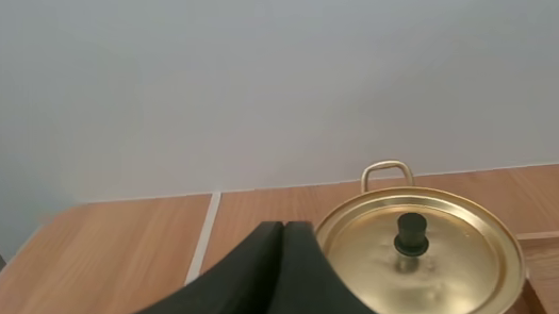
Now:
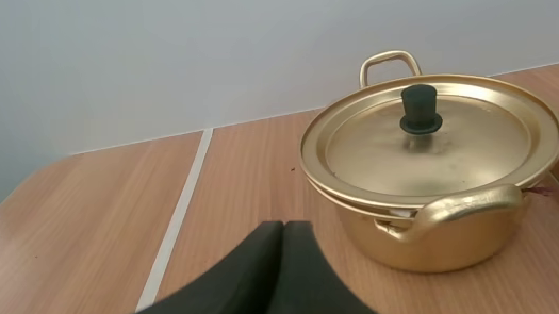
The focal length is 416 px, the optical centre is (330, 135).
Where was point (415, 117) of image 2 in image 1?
[407, 241]
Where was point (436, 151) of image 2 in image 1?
[421, 275]
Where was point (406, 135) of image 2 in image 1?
[397, 255]
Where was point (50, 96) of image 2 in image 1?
[75, 150]
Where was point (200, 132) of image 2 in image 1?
[209, 195]
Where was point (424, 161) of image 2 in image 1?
[411, 283]
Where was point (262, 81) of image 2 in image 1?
[270, 157]
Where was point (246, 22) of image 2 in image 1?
[263, 108]
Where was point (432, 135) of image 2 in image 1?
[419, 258]
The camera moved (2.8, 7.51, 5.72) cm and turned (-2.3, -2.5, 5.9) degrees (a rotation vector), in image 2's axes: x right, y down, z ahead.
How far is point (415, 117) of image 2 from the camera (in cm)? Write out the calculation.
Match in image 1: (407, 241)
Lens distortion: small
Without the rotation = (407, 241) rotated by (2.3, 2.5, -5.9) degrees = (435, 215)
Shift in y = 215 - 117 = 98 px
Pixels from centre = 215 - 135 = 80 px
Depth = (focal length · move down - pixels from centre · move ahead) / shift = (416 · 7.51 - 80 · 5.72) / 98 = (3124.16 - 457.6) / 98 = 2666.56 / 98 = 27.2 cm
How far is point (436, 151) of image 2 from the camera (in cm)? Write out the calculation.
Match in image 1: (421, 275)
Lens distortion: small
Without the rotation = (421, 275) rotated by (2.3, 2.5, -5.9) degrees = (452, 247)
Shift in y = 247 - 151 = 96 px
Pixels from centre = 247 - 135 = 112 px
Depth = (focal length · move down - pixels from centre · move ahead) / shift = (416 · 7.51 - 112 · 5.72) / 96 = (3124.16 - 640.64) / 96 = 2483.52 / 96 = 25.9 cm
